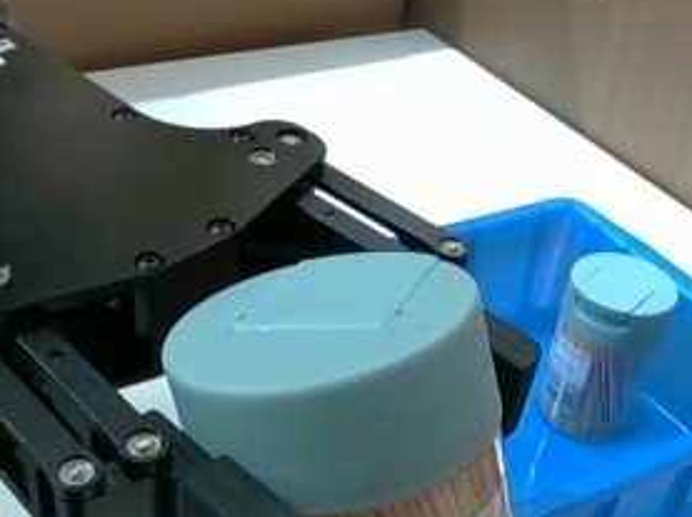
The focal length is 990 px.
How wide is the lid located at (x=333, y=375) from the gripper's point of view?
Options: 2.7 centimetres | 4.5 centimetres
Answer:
4.5 centimetres
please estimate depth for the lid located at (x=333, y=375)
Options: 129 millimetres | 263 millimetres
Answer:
129 millimetres
